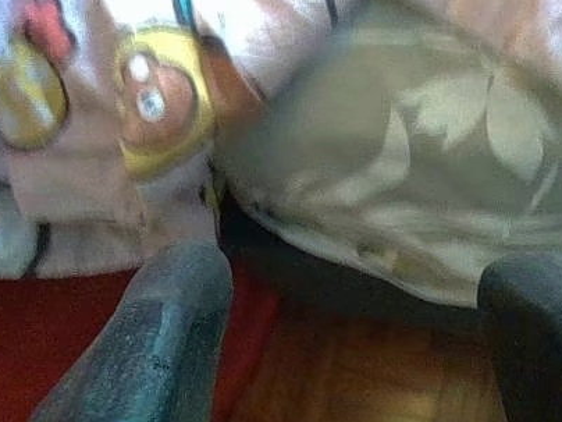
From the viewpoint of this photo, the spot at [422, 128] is 286 millimeters away.
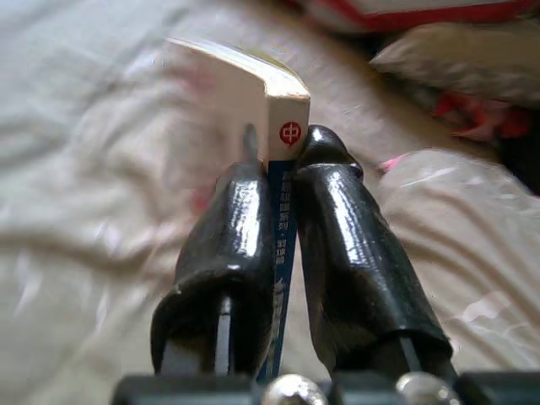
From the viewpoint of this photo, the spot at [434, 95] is 787 millimeters away.
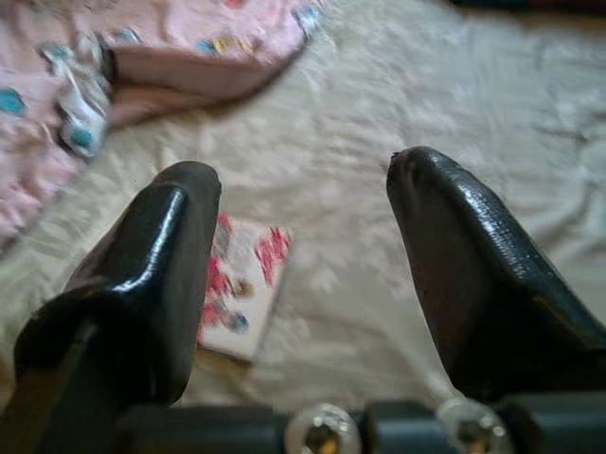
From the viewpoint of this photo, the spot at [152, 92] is 560 millimeters away.
